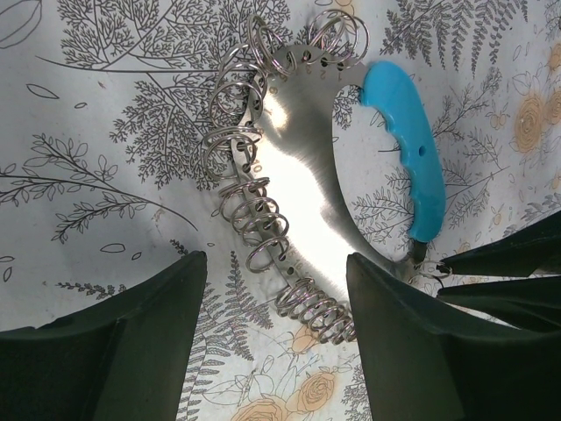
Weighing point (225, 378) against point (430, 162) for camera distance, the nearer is point (225, 378).
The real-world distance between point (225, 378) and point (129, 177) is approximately 10.7 centimeters.
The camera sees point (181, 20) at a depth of 12.7 centimeters.
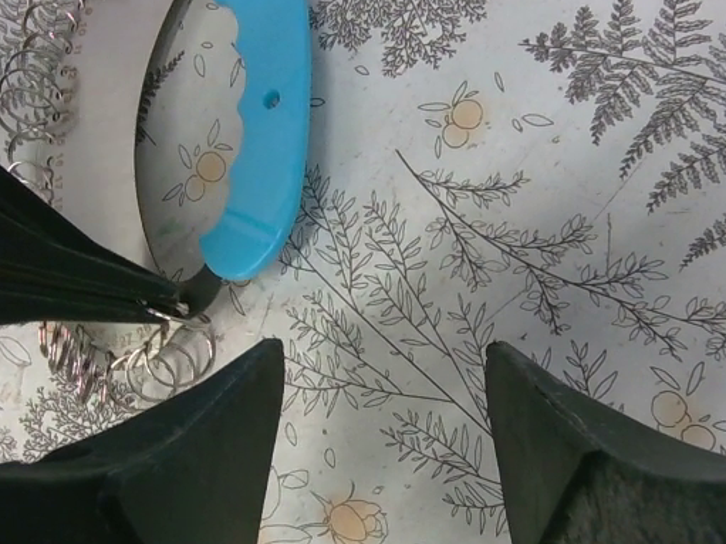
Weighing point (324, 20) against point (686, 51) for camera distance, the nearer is point (686, 51).
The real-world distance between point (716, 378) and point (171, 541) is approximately 13.8 centimeters.
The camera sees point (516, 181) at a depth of 16.7 centimeters.
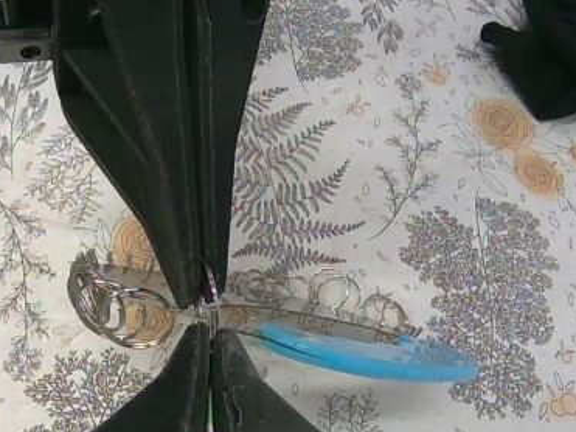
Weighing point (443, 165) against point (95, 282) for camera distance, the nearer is point (95, 282).
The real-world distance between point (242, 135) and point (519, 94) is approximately 18.7 centimeters.
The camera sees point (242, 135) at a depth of 36.3 centimeters.
